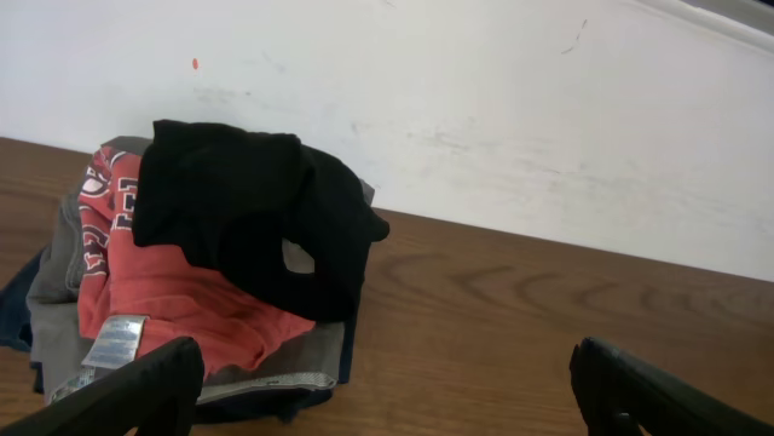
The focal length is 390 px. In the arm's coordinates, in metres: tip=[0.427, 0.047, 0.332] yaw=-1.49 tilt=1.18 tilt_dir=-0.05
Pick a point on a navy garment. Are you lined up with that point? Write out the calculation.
Navy garment: at (15, 313)
Where the gripper would land, going straight down: below the picture
Offset right in the picture ≈ -0.236 m
Offset up in the picture ≈ 0.116 m
Picture right, in the arm's axes = (cos(yaw), sin(yaw)) = (cos(-1.49), sin(-1.49)) = (0.081, -0.997)
Picture up, in the arm's axes = (-sin(yaw), cos(yaw)) = (0.997, 0.081)
Move = offset right × picture right + offset up × picture up = -0.236 × (0.081, -0.997) + 0.116 × (0.997, 0.081) = (0.097, 0.245) m
Goal = tip + move = (0.427, 0.047) + (0.097, 0.245) = (0.524, 0.292) m
Length of the move = √(0.097² + 0.245²) = 0.264 m
Lined up (within 0.02 m)? 0.264 ≥ 0.02, so no
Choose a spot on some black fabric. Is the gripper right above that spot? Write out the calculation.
Black fabric: at (240, 189)
Where the gripper would land, going straight down: below the picture
Offset right in the picture ≈ -0.067 m
Offset up in the picture ≈ 0.153 m
Picture right, in the arm's axes = (cos(yaw), sin(yaw)) = (cos(-1.49), sin(-1.49)) = (0.081, -0.997)
Picture up, in the arm's axes = (-sin(yaw), cos(yaw)) = (0.997, 0.081)
Move = offset right × picture right + offset up × picture up = -0.067 × (0.081, -0.997) + 0.153 × (0.997, 0.081) = (0.147, 0.079) m
Goal = tip + move = (0.427, 0.047) + (0.147, 0.079) = (0.574, 0.126) m
Length of the move = √(0.147² + 0.079²) = 0.167 m
Lined up (within 0.02 m)? 0.167 ≥ 0.02, so no
